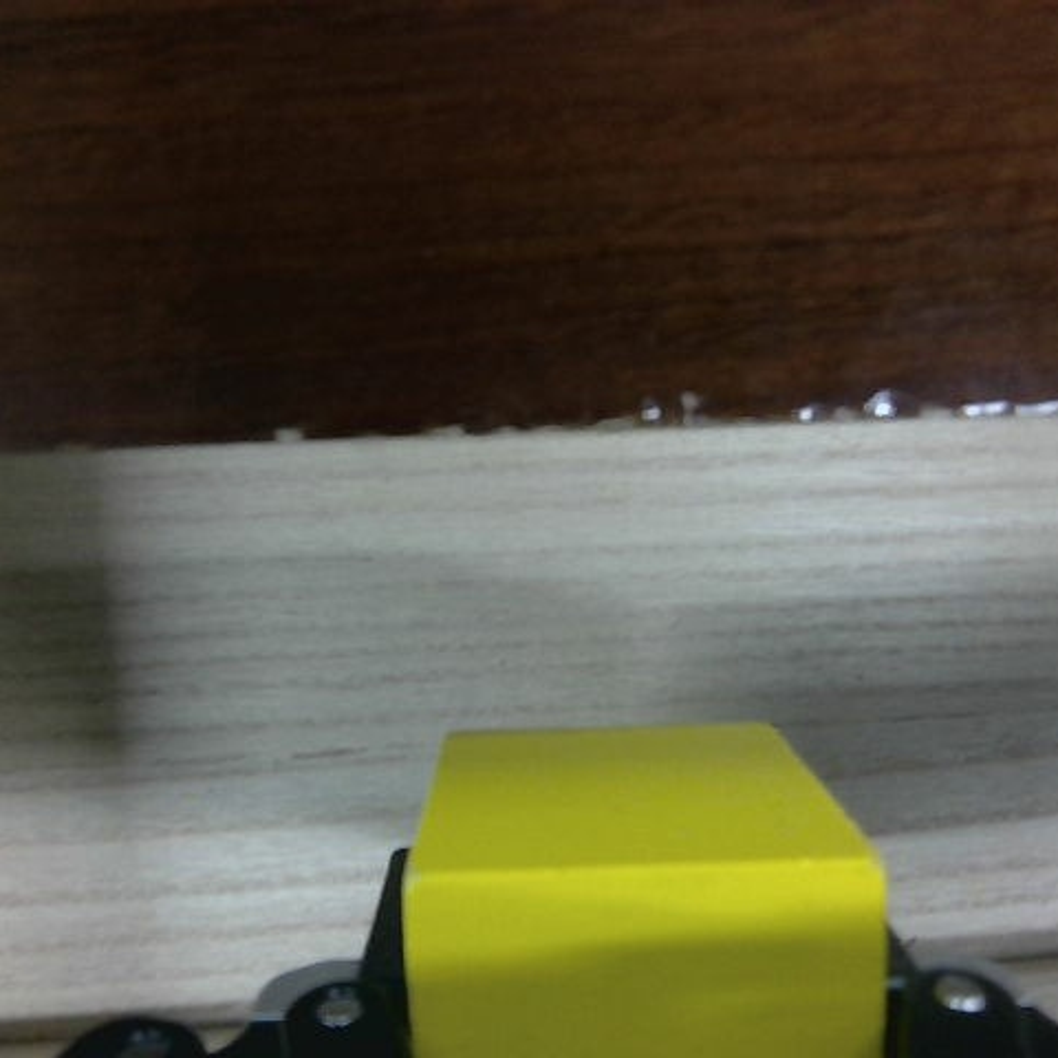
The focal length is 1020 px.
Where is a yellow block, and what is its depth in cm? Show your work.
Pixel: (631, 891)
Edges: (404, 891), (882, 891)
Size in the image = 882 - 404 = 478 px
Physical size ~ 5.0 cm
Depth = focal length * physical size / size in the image = 1020 * 5.0 / 478 = 10.7 cm
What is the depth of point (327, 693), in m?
0.21
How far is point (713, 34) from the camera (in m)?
0.12
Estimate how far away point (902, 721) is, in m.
0.21
